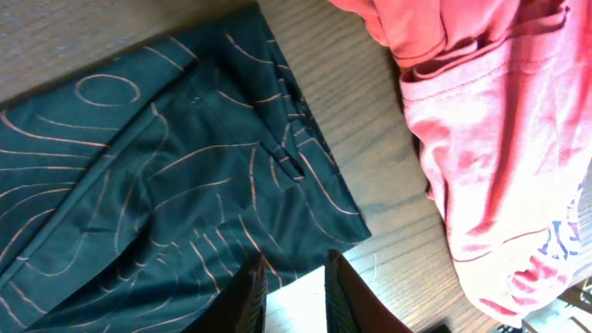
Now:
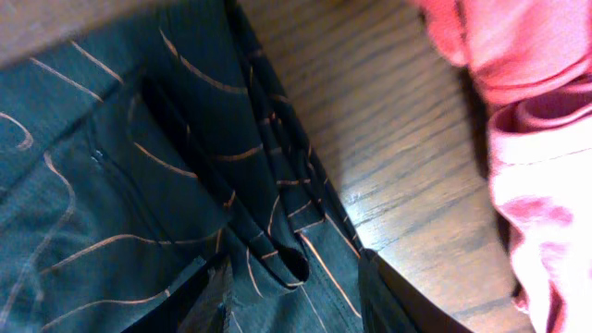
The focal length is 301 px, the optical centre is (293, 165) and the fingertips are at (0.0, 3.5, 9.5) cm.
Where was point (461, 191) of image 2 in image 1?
[391, 123]
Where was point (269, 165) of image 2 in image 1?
[283, 104]
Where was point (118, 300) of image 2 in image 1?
[206, 184]
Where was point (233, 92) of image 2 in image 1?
[265, 63]
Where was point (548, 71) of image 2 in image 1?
[425, 49]
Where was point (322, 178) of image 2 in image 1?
[309, 116]
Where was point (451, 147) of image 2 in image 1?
[383, 96]
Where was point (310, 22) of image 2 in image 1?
[300, 21]
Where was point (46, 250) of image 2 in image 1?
[149, 164]
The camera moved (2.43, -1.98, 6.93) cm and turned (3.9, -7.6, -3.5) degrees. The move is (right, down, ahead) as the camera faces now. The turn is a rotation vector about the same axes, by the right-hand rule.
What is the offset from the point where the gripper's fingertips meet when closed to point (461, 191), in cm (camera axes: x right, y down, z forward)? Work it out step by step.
Match in image 1: (391, 123)
Lens distortion: small
With the camera's turn undone = (391, 123) rotated by (-3.9, 7.6, 3.5) degrees = (439, 150)
Disparity in y = 150 − 191 = -41 px
Pixels from centre = 150 − 165 = -15 px
Depth = (focal length × move down − pixels from centre × move ahead) / disparity = (301 × (-1.98) − (-15) × 6.93) / (-41) = (-595.98 − (-103.95)) / (-41) = -492.03 / (-41) = 12.0 cm
Right of the camera = (x − centre x) × depth / focal length = (461 − 293) × 12.0 / 301 = 6.7 cm
Down from the camera = (y − centre y) × depth / focal length = (191 − 165) × 12.0 / 301 = 1.0 cm
Offset = (right, down, depth) − fingertips = (6.7, 1.0, 12.0) − (0.0, 3.5, 9.5) = (6.7, -2.5, 2.5) cm
Between the fingers? no
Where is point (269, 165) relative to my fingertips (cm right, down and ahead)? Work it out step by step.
Match in image 1: (283, 104)
Lens distortion: small
With the camera's turn undone = (283, 104) rotated by (-3.9, 7.6, 3.5) degrees = (326, 126)
Disparity in x = 326 − 269 = 57 px
Pixels from centre = 326 − 293 = 33 px
Depth = (focal length × move right − pixels from centre × move ahead) / disparity = (301 × 2.43 − 33 × 6.93) / 57 = (731.43 − 228.69) / 57 = 502.74 / 57 = 8.8 cm
Right of the camera = (x − centre x) × depth / focal length = (269 − 293) × 8.8 / 301 = -0.7 cm
Down from the camera = (y − centre y) × depth / focal length = (165 − 165) × 8.8 / 301 = 0.0 cm
Offset = (right, down, depth) − fingertips = (-0.7, 0.0, 8.8) − (0.0, 3.5, 9.5) = (-0.7, -3.5, -0.7) cm
Between the fingers? no
